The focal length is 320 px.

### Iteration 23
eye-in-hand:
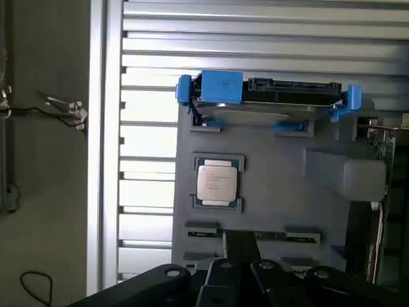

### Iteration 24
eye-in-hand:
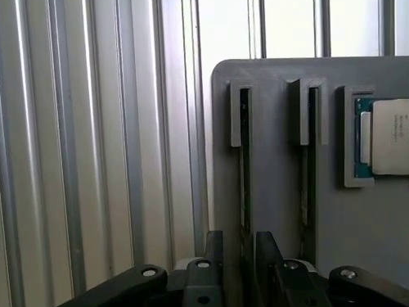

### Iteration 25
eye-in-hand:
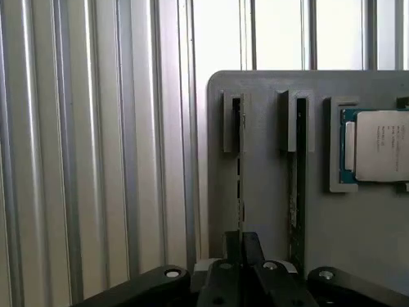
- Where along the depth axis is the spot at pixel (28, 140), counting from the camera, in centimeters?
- 21.3 centimeters
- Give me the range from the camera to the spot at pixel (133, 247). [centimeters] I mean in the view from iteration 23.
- 38.1 centimeters
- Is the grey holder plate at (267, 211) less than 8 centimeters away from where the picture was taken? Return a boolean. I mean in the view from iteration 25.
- false
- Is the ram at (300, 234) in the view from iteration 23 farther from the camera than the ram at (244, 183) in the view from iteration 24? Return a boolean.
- true
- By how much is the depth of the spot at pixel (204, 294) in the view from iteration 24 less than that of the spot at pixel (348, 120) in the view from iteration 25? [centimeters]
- 9.9 centimeters
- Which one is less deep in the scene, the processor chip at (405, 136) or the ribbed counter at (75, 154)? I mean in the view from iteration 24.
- the processor chip
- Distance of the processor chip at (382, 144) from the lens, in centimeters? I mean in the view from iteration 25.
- 18.6 centimeters
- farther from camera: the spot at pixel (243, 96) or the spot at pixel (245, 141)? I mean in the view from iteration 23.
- the spot at pixel (245, 141)
